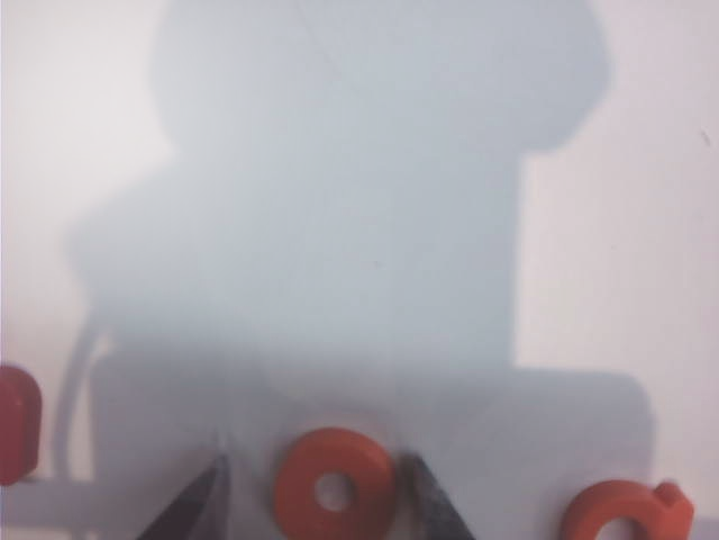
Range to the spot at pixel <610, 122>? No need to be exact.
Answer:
0.09 metres.
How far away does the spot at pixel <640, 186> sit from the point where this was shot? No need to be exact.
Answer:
0.09 metres.
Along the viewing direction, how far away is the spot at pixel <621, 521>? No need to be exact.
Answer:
0.10 metres.
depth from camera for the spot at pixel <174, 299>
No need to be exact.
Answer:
0.10 metres.
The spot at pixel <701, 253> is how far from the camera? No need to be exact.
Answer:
0.09 metres.
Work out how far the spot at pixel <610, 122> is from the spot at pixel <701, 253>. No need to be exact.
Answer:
0.03 metres.
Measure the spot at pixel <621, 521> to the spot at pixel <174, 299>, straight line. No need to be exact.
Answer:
0.10 metres.
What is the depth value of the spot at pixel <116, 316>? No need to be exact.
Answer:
0.10 metres.
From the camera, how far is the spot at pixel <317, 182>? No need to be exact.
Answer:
0.09 metres.
